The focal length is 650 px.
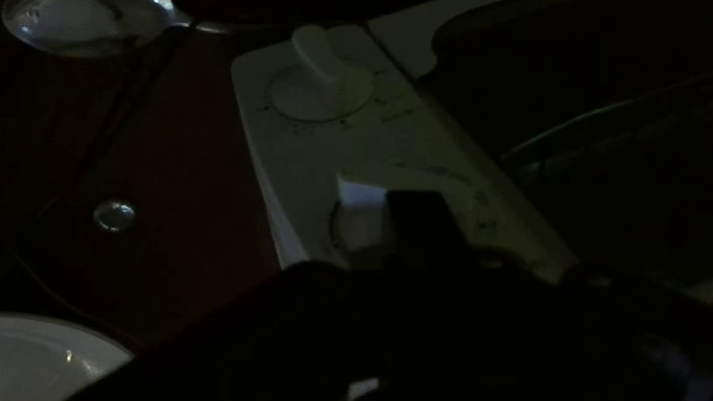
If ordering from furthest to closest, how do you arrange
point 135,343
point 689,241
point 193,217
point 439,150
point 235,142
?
point 135,343
point 193,217
point 235,142
point 439,150
point 689,241

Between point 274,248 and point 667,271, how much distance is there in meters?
0.243

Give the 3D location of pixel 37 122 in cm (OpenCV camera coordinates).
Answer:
(-14.2, -3.5, 27.4)

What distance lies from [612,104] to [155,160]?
0.669 ft

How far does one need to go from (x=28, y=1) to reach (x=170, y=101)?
0.276 ft

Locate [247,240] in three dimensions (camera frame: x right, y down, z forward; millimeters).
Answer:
(-64, 23, 372)

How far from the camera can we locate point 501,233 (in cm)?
18.8

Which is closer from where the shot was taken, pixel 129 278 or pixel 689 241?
pixel 689 241

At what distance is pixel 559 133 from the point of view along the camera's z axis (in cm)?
22.7

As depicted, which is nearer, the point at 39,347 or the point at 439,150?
the point at 439,150

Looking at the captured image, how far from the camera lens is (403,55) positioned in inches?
10.12

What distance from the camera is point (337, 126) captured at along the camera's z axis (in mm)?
228

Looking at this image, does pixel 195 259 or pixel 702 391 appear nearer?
pixel 702 391

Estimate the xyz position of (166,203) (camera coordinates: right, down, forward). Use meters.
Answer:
(-0.100, 0.001, 0.331)

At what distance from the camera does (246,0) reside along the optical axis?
0.277m

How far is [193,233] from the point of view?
352mm

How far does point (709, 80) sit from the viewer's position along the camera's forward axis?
245mm

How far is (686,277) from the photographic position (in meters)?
0.179

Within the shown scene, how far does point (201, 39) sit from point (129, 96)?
42 millimetres

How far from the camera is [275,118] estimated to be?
0.236m

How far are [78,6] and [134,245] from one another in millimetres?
150

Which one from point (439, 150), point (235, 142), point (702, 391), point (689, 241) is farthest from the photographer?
point (235, 142)

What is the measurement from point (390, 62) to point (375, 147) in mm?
54
